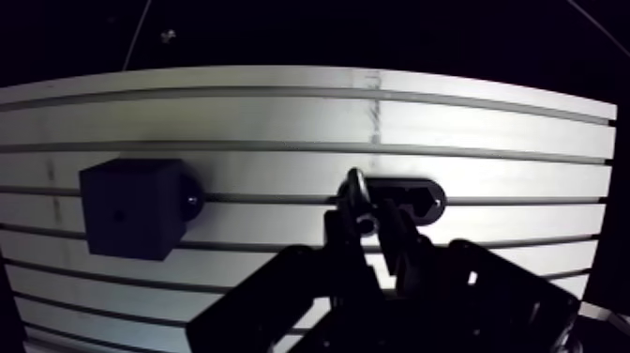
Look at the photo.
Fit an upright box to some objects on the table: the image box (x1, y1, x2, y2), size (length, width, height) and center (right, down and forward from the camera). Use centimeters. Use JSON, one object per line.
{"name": "black plastic block", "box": [80, 159, 186, 260], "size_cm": [7.9, 7.7, 7.2], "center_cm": [-15.7, 2.3, 29.5]}

